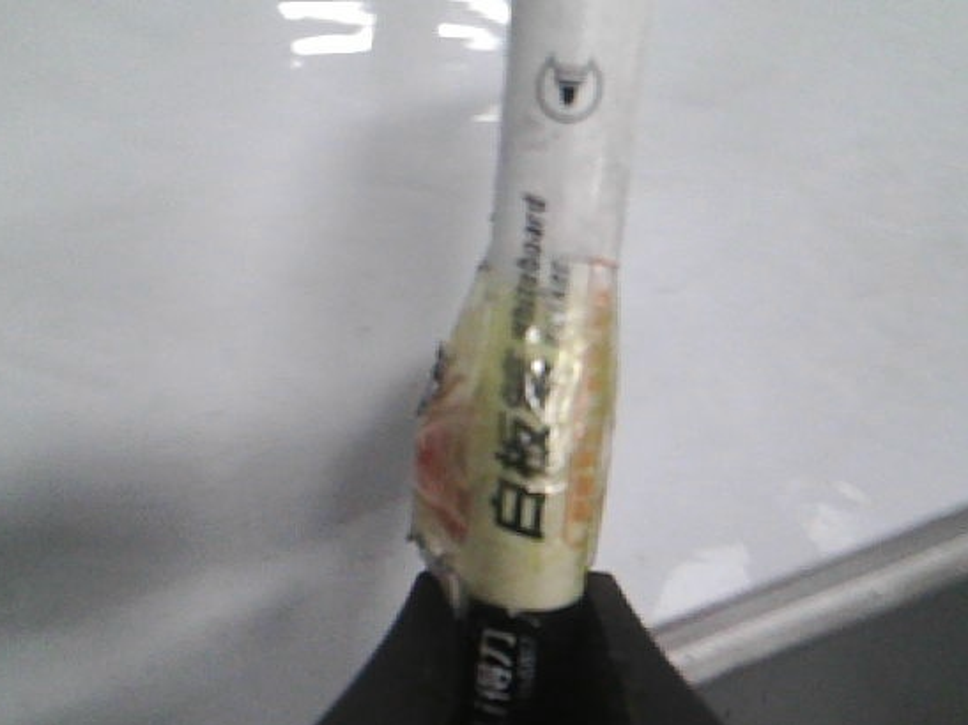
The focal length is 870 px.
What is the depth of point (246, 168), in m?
0.138
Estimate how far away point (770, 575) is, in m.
0.211
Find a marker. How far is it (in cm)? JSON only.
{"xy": [519, 407], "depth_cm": 9.5}
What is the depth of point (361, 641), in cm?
18.0
